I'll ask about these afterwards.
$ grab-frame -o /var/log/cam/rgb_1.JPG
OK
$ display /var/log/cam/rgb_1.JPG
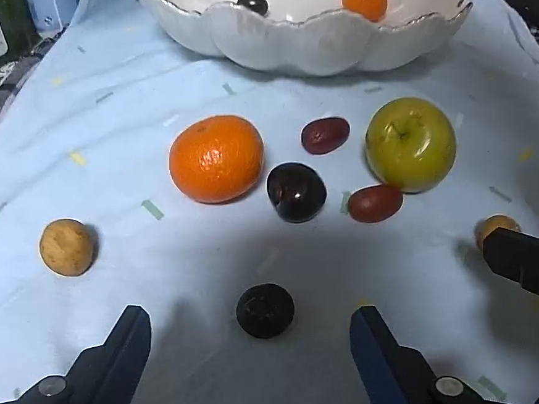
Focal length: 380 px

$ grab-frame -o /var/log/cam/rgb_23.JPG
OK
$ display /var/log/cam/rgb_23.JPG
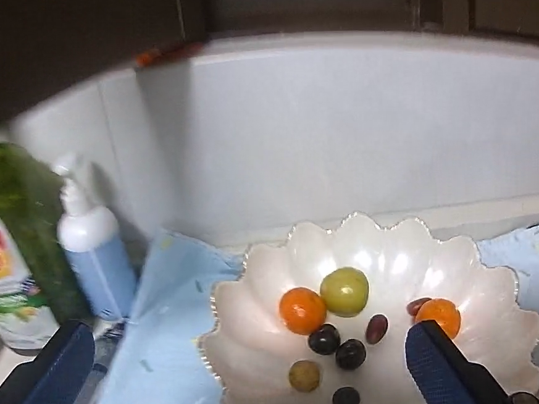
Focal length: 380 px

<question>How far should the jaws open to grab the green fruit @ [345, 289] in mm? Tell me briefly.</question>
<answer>Something like 47 millimetres.</answer>
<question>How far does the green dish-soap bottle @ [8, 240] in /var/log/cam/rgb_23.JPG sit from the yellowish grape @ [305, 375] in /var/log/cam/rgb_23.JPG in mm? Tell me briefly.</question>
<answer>271 millimetres</answer>
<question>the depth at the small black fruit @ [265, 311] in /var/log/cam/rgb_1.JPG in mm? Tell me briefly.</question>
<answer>140 millimetres.</answer>
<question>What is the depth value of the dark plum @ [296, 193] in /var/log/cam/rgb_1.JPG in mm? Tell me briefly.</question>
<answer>Roughly 169 millimetres from the viewpoint.</answer>
